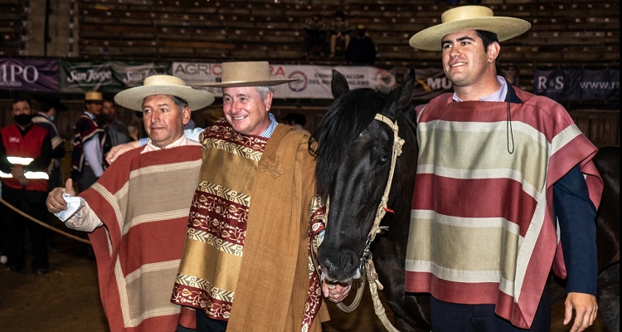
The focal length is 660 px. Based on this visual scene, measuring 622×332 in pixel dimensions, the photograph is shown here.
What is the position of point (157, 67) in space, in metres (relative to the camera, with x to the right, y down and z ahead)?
(-3.67, -2.35, 15.87)

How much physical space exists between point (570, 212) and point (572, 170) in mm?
156

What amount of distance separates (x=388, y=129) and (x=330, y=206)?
1.43 feet

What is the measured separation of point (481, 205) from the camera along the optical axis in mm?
2576

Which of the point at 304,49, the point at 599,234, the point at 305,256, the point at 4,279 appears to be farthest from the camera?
the point at 304,49

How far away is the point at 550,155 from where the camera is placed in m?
2.49

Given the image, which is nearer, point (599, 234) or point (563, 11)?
point (599, 234)

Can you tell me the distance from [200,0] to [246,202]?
1810 cm

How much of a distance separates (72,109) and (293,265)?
15.0m

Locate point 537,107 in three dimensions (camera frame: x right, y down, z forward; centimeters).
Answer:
(86, -22, 253)

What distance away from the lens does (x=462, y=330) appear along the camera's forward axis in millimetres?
2678

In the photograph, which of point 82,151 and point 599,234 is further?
point 82,151

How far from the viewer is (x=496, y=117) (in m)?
2.58

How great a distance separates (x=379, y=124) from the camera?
2852mm

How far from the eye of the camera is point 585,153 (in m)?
2.41

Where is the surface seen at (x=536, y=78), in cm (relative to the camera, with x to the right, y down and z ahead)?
(551, -214, 1627)

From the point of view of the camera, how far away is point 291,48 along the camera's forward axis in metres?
19.0

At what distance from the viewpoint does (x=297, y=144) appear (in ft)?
10.3

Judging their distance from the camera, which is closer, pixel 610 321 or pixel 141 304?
pixel 141 304

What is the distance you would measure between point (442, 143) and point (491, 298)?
65 cm

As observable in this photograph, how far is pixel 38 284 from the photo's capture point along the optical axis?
25.4 ft

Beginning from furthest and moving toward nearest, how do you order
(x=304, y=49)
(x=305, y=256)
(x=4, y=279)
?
(x=304, y=49) > (x=4, y=279) > (x=305, y=256)

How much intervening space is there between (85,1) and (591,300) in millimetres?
19477
